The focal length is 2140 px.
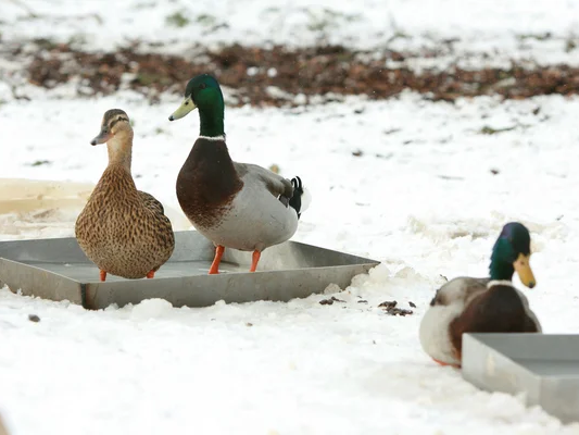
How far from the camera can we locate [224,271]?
29.2 ft

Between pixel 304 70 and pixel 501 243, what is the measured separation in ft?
45.8

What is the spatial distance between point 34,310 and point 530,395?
8.01ft

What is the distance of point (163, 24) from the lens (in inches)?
873

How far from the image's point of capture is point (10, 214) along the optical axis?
33.5 feet

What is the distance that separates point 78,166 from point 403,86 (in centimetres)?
534

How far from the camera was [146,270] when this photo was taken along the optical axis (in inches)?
310

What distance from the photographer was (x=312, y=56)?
20359 millimetres

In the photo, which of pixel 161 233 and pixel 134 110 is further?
pixel 134 110

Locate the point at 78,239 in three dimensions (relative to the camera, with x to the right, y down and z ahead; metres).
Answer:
(-0.76, 0.08, 7.74)

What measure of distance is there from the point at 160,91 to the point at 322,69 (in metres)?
1.96

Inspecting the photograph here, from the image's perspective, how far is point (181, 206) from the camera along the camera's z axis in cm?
806

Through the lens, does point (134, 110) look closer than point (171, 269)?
No

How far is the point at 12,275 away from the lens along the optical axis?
25.2 ft

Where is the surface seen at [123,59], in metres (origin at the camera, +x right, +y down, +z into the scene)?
(-1.56, -1.48, 20.07)

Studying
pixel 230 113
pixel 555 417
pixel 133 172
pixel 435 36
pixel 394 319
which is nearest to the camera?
pixel 555 417

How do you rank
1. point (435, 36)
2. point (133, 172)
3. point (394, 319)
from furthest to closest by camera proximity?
point (435, 36) > point (133, 172) > point (394, 319)

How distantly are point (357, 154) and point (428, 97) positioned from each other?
3.24 meters

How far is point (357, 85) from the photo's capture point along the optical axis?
18.5 m

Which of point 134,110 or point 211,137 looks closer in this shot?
point 211,137

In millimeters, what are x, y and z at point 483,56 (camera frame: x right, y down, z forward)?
(1817, -1507, 19965)

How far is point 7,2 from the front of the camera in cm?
2254

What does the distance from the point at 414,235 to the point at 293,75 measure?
9.07 m
